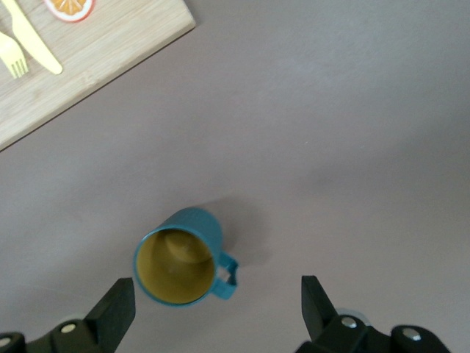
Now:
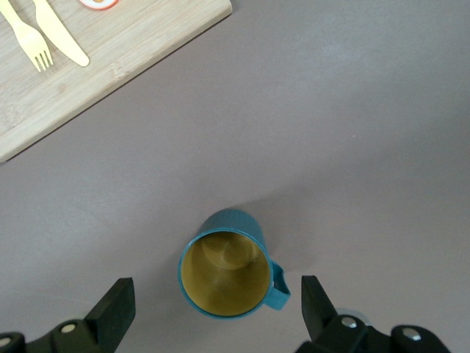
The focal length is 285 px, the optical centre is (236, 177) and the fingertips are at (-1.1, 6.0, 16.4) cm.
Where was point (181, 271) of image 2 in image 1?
[137, 262]
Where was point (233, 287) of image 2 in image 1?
[185, 279]
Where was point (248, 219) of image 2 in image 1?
[205, 217]
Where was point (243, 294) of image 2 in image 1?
[193, 285]
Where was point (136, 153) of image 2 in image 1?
[107, 155]
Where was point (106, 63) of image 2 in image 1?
[78, 71]
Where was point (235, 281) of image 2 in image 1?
[187, 273]
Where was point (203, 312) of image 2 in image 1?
[155, 299]
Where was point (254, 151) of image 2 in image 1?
[215, 155]
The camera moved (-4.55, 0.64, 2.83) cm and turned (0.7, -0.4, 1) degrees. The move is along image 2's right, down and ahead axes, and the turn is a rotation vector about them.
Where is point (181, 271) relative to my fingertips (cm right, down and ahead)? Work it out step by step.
Same point in image 1: (137, 262)
Lens distortion: small
Corrected for the turn = (137, 262) rotated by (-0.7, 0.4, -1) degrees = (140, 267)
Disparity in x = 140 - 181 = -41 px
Pixels from centre = 140 - 236 = -96 px
Depth = (focal length * move right - pixels from centre * move ahead) / disparity = (285 * (-4.55) - (-96) * 2.83) / (-41) = (-1296.75 - (-271.68)) / (-41) = -1025.07 / (-41) = 25.0 cm
Right of the camera = (x - centre x) * depth / focal length = (181 - 236) * 25.0 / 285 = -4.8 cm
Down from the camera = (y - centre y) * depth / focal length = (271 - 177) * 25.0 / 285 = 8.2 cm
Offset = (right, down, depth) - fingertips = (-4.8, 8.2, 25.0) - (-1.1, 6.0, 16.4) = (-3.7, 2.2, 8.6) cm
Between the fingers? no
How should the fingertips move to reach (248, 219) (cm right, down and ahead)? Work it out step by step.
Same point in image 1: (205, 217)
Lens distortion: small
Corrected for the turn = (205, 217) rotated by (-0.7, 0.4, -1) degrees = (208, 221)
Disparity in x = 208 - 248 = -40 px
Pixels from centre = 208 - 236 = -28 px
Depth = (focal length * move right - pixels from centre * move ahead) / disparity = (285 * (-4.55) - (-28) * 2.83) / (-40) = (-1296.75 - (-79.24)) / (-40) = -1217.51 / (-40) = 30.4 cm
Right of the camera = (x - centre x) * depth / focal length = (248 - 236) * 30.4 / 285 = 1.3 cm
Down from the camera = (y - centre y) * depth / focal length = (219 - 177) * 30.4 / 285 = 4.5 cm
Offset = (right, down, depth) - fingertips = (1.3, 4.5, 30.4) - (-1.1, 6.0, 16.4) = (2.4, -1.5, 14.0) cm
Between the fingers? no
